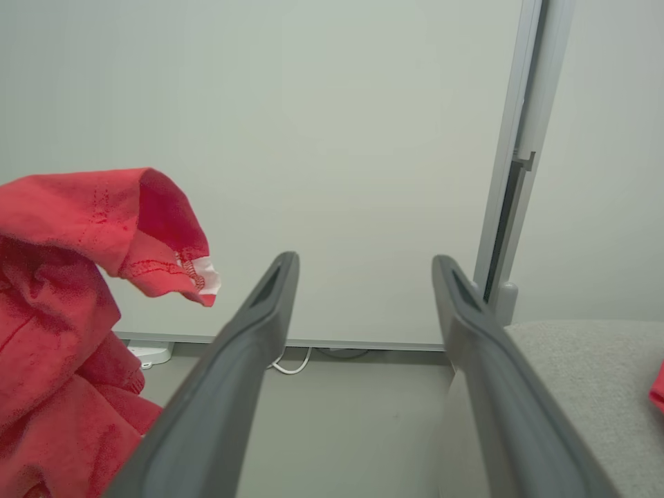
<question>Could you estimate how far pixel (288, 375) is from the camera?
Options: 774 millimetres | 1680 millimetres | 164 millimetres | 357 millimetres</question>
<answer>774 millimetres</answer>
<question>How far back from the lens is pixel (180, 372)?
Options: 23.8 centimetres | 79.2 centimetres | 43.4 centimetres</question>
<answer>79.2 centimetres</answer>
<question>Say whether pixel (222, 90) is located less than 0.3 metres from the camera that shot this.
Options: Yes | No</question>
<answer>No</answer>
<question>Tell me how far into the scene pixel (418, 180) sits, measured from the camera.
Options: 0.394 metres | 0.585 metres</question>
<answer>0.585 metres</answer>
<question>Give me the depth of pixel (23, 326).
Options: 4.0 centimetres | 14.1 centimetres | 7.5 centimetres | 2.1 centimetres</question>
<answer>14.1 centimetres</answer>
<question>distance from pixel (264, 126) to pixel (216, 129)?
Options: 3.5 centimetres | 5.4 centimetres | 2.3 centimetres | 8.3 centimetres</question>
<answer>8.3 centimetres</answer>
